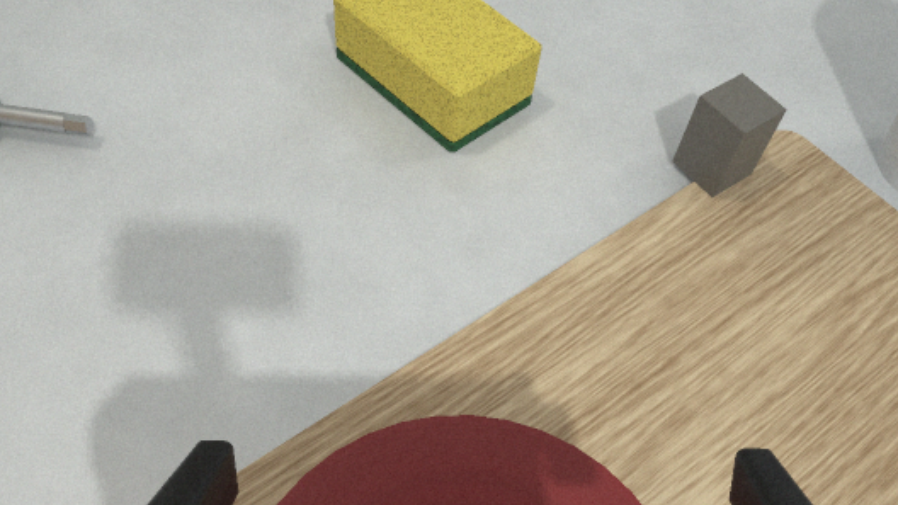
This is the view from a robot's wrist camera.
Lining up the fingers on the block at (728, 135) means moving them 4 in to the right and 1 in up.
For a straight-on approach to point (254, 165), shift the end effector 4 in to the left and 1 in up.
Distance from the claw tips to the sponge at (436, 51) is estimated at 10 in.
In the pointing direction, the distance still to close between the jaws and the block at (728, 135) is 9 in.
In this image, the depth of point (376, 454) is roughly 12 in.
